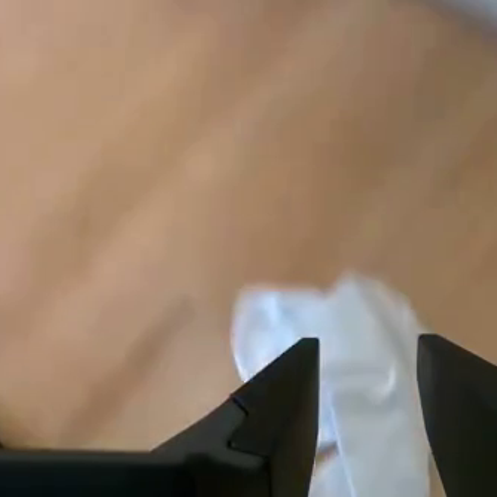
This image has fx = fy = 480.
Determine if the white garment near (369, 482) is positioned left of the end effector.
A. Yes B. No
B

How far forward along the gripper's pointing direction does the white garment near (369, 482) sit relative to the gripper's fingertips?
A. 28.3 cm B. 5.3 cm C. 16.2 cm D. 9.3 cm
D

